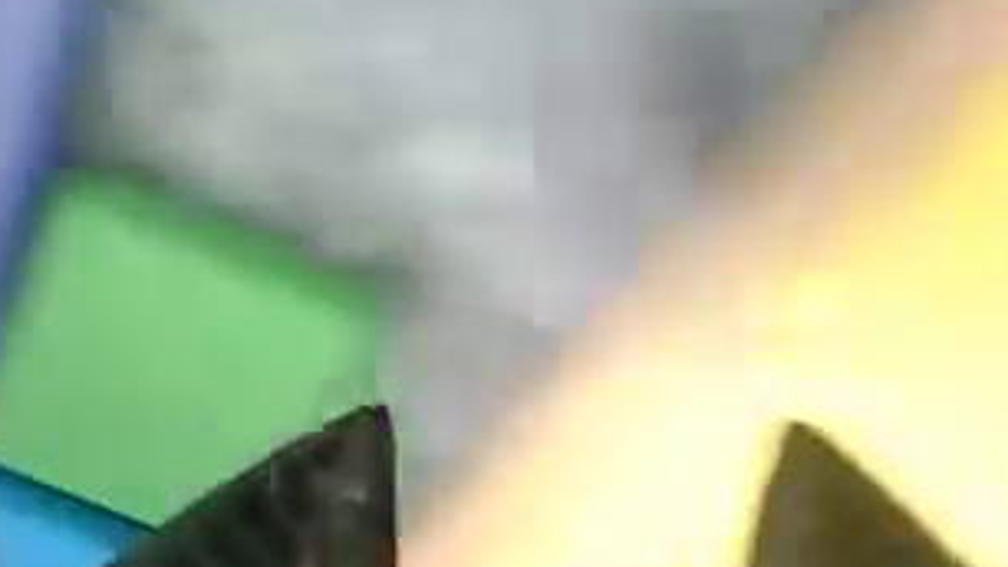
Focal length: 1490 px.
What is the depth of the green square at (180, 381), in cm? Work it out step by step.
True span ≈ 3.9 cm
Edges: (125, 520), (242, 226)
Span in pixels = √((242 − 125)² + (520 − 226)²) = 316 px
Depth = focal length × true span ÷ span in pixels = 1490 × 3.9 ÷ 316 = 18.4 cm
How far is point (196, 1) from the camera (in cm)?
16.6
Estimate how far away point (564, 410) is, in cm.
17.9
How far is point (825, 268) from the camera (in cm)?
16.6
